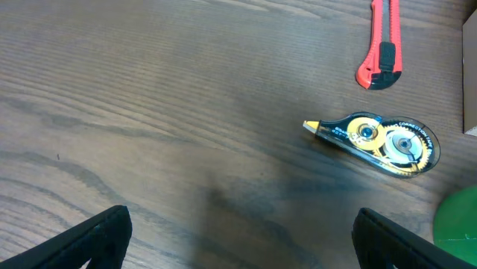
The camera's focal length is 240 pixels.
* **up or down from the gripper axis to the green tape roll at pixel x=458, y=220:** down
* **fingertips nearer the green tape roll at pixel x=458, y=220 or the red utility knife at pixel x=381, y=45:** green tape roll
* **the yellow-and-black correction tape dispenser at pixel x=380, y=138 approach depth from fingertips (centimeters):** 11
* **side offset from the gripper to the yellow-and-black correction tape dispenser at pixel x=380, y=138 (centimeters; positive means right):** 12
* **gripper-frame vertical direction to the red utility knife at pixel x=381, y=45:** up
